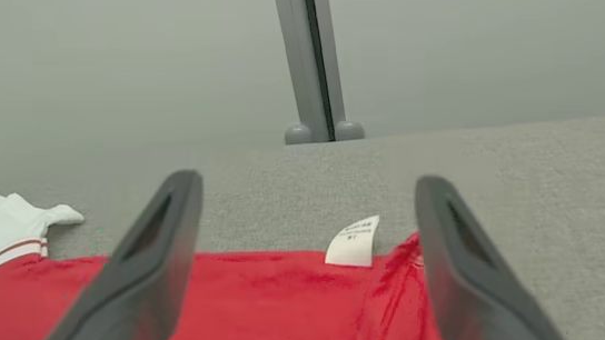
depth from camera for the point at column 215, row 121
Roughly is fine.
777mm
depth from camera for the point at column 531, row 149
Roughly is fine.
393mm
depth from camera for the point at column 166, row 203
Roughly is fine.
96mm
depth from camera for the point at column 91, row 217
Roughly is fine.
405mm
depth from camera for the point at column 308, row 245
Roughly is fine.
327mm
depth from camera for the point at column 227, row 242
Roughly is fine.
343mm
